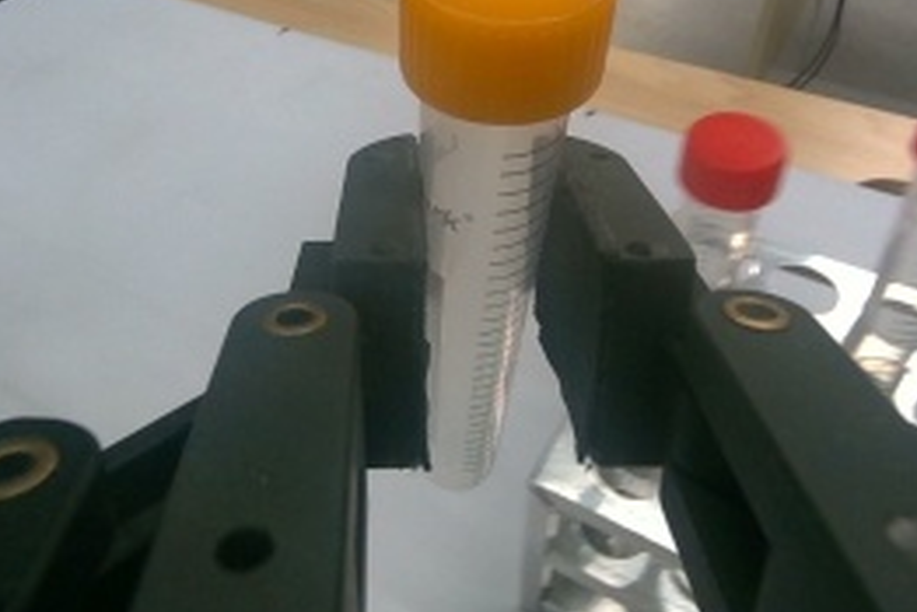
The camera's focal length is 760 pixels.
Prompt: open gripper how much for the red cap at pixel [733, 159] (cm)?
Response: approximately 1.8 cm

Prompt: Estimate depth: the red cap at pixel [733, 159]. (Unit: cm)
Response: approximately 15.4 cm

